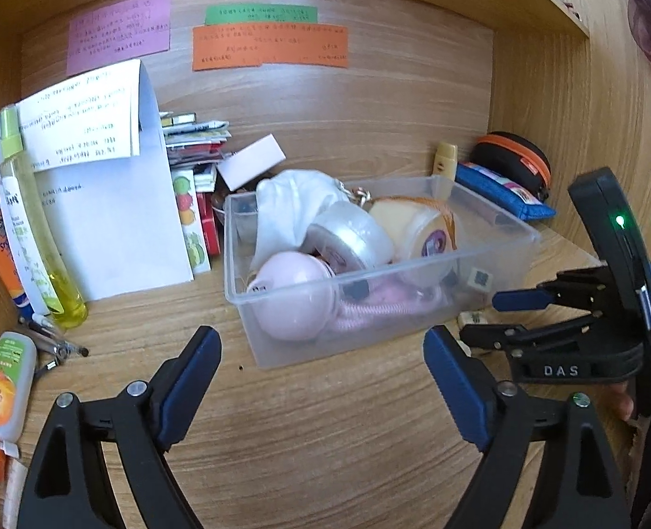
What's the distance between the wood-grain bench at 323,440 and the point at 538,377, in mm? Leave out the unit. 130
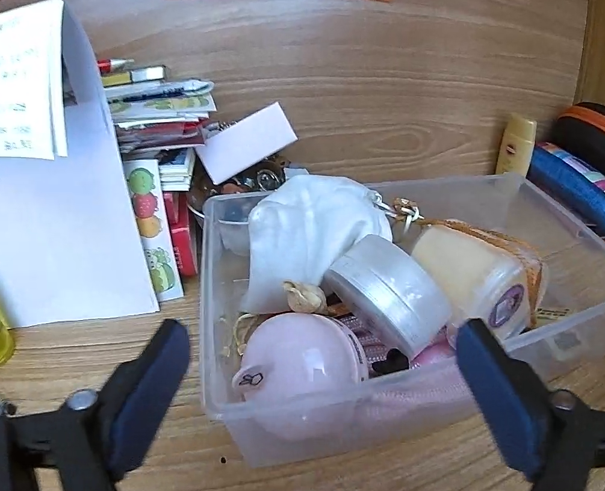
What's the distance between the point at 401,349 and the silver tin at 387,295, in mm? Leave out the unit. 28
